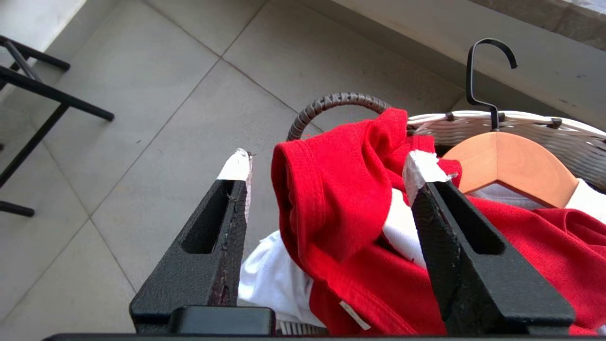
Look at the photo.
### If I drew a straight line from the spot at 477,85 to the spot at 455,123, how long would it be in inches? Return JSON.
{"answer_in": 15.0}

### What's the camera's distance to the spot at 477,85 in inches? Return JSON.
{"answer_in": 23.9}

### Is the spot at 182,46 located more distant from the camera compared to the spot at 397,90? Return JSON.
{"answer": true}

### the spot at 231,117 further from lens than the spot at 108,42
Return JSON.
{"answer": false}

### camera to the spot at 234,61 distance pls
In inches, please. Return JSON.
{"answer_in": 35.2}

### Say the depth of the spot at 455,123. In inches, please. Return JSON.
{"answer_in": 11.9}

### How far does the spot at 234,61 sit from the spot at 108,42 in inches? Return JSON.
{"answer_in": 23.0}

